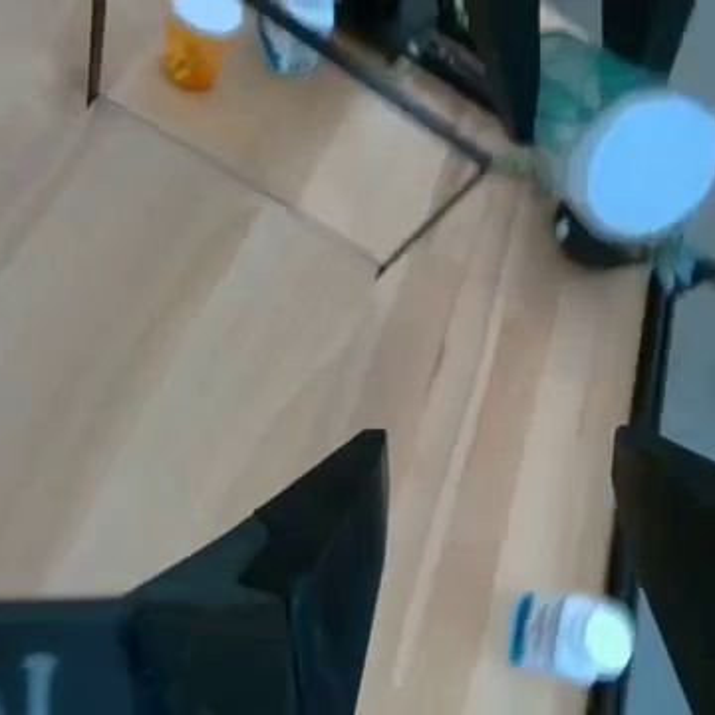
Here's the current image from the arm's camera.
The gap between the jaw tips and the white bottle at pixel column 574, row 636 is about 336 millimeters.
